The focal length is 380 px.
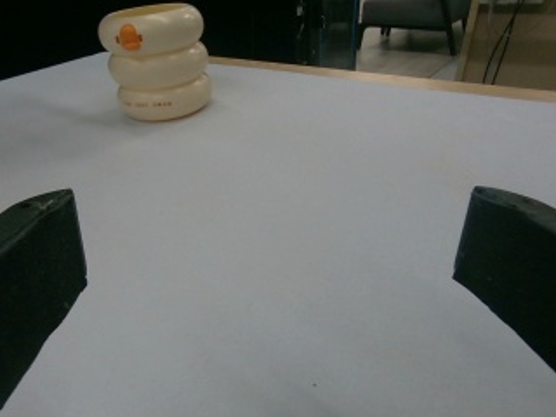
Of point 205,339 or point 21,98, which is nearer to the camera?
point 205,339

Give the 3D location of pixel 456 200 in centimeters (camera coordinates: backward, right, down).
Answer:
(-24.3, 10.9, -0.5)

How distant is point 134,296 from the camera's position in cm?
18.7

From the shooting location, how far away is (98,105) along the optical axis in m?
0.441

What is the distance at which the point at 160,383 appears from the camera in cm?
14.9

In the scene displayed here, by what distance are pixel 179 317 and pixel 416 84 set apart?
0.395 m

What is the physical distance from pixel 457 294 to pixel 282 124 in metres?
0.228

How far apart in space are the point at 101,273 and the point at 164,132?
7.48 inches

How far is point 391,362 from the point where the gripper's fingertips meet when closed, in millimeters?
83

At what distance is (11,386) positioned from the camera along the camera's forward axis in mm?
61

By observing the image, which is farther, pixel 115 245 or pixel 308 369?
pixel 115 245

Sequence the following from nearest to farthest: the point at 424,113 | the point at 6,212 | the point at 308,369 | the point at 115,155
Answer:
the point at 6,212 → the point at 308,369 → the point at 115,155 → the point at 424,113

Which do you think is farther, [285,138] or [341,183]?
[285,138]

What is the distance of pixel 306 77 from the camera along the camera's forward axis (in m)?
0.478

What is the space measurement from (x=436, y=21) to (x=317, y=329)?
3.397 m

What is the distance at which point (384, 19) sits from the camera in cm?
295.8

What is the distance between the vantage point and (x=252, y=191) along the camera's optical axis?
26.4cm

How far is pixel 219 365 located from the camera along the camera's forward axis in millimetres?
155

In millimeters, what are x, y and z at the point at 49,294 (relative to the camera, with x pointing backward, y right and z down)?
(-72, -46, 17)

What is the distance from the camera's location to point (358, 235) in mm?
220

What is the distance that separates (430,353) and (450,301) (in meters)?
0.032

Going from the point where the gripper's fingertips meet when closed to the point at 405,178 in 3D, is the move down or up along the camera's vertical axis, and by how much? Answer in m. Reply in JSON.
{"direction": "up", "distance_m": 0.027}

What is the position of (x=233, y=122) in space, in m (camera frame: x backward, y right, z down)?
(-0.369, -0.044, -0.084)

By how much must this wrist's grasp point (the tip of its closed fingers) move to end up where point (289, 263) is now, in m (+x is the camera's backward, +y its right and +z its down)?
(-0.091, 0.007, 0.023)

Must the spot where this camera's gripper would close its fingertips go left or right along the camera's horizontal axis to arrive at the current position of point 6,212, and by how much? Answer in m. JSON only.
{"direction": "left", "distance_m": 0.052}

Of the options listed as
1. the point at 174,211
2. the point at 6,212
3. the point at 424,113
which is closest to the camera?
the point at 6,212

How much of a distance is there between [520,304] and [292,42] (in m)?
1.658
